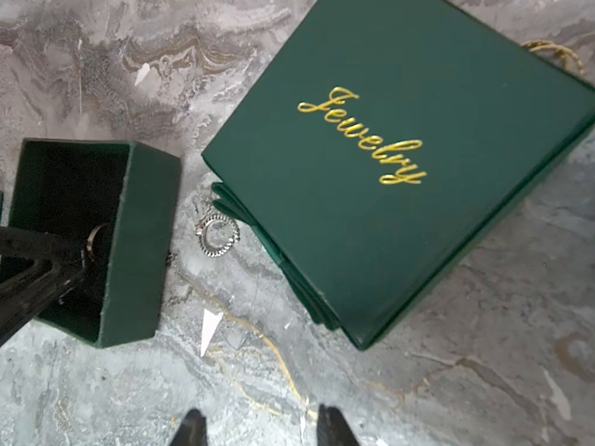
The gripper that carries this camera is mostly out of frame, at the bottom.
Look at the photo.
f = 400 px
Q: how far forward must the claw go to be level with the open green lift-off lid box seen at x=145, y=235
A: about 0.089 m
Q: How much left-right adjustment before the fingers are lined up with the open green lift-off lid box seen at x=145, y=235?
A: 0.055 m left
